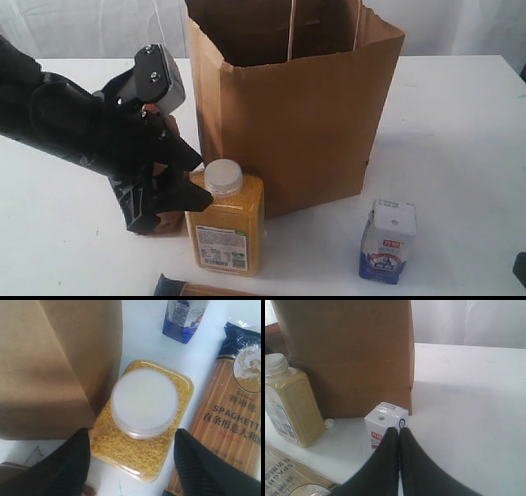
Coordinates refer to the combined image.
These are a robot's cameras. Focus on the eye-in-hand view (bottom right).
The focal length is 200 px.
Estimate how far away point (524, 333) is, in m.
0.674
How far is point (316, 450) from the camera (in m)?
0.359
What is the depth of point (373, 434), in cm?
28.1
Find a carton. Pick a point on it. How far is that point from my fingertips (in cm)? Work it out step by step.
Where the fingertips would meet: pixel (394, 442), depth ≈ 12.0 cm
Carton: pixel (383, 423), depth ≈ 26.4 cm
Forward = object depth - fingertip depth = 26.4 - 12.0 = 14.4 cm
Right of the fingertips ≈ -1.4 cm
Down from the fingertips ≈ 1.3 cm
Total distance = √(forward² + right² + down²) = √(14.4² + (-1.4)² + 1.3²) = 14.5 cm
